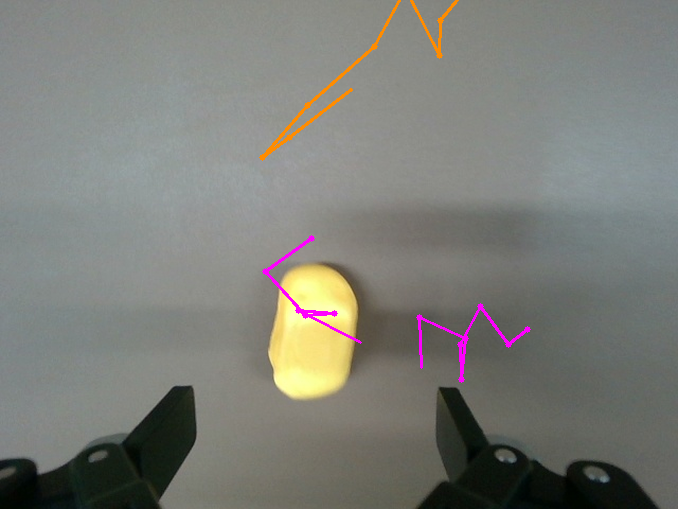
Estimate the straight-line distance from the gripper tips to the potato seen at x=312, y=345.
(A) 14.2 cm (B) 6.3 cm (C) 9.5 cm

C

